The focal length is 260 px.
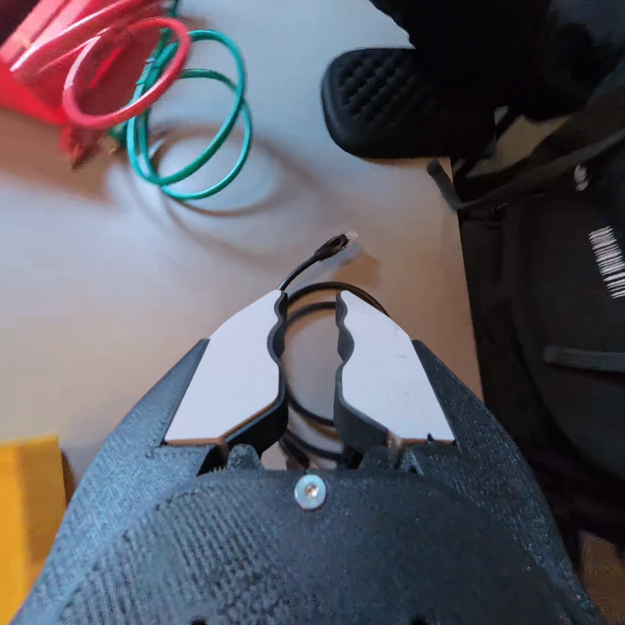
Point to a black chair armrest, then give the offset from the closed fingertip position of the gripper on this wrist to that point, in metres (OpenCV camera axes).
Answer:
(399,101), offset (0.087, -0.203, 0.119)

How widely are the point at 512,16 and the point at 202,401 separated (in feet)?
1.231

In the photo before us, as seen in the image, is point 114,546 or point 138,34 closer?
point 114,546

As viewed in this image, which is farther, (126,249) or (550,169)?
(126,249)

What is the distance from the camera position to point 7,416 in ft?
0.614

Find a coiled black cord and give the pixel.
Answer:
(314, 287)

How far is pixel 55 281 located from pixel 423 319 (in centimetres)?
30.8

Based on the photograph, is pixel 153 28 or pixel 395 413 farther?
pixel 153 28

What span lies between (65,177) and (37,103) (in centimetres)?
5.4

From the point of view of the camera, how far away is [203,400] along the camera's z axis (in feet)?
0.236

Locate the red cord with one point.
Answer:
[125, 71]

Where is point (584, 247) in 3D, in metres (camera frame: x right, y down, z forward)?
(0.190, -0.045, 0.184)

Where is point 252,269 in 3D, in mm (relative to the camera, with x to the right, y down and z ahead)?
(-52, -38, 230)

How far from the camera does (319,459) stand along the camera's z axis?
7.83 inches

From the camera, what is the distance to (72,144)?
22.9 cm

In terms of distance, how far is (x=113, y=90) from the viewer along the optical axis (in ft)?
0.847

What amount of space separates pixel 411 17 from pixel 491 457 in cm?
35.6

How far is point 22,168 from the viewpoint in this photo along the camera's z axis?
9.10 inches

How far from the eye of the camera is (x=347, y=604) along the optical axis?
38mm

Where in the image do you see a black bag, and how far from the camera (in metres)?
[541, 304], 0.196 metres

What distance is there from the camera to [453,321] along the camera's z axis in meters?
0.234

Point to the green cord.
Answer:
(242,77)
